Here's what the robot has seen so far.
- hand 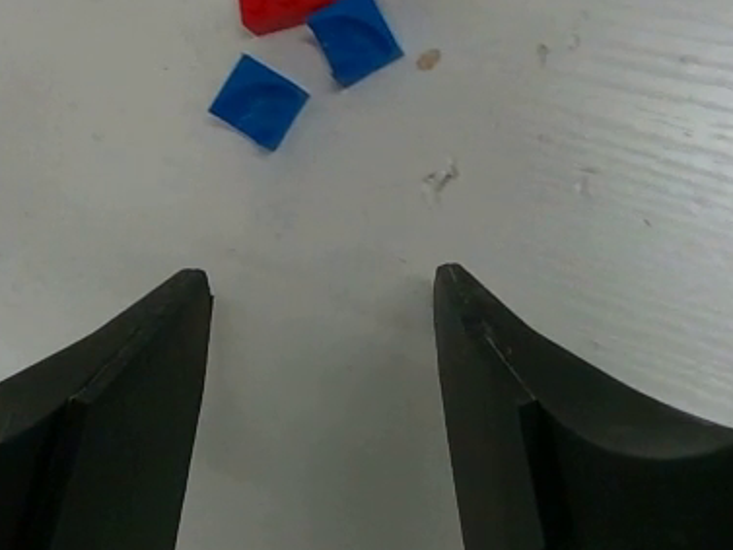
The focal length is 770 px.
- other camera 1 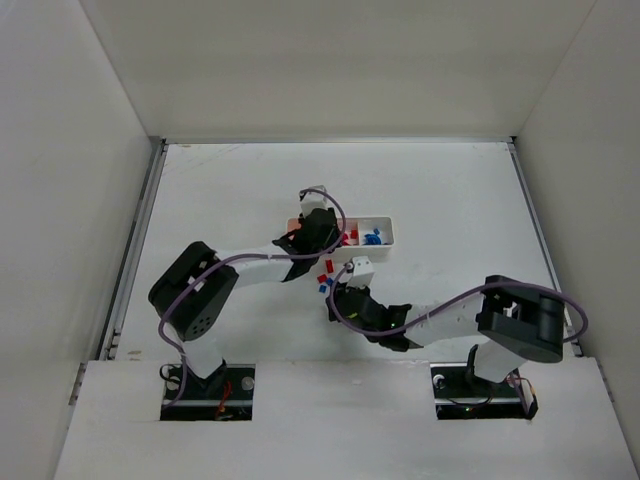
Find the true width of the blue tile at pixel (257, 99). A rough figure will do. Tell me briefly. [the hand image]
2 centimetres, roughly.

